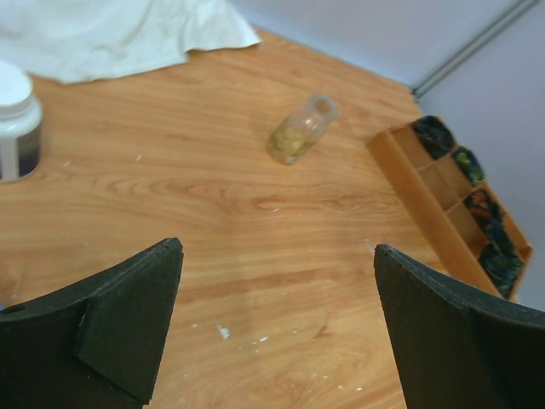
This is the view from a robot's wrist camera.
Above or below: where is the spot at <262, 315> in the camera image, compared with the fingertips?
below
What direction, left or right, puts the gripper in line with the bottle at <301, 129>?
right
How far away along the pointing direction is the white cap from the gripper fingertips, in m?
0.113 meters
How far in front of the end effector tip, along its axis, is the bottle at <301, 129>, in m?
0.253 meters
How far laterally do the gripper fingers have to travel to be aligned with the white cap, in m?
left 0.172 meters
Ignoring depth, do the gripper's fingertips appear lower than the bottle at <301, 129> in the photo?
yes
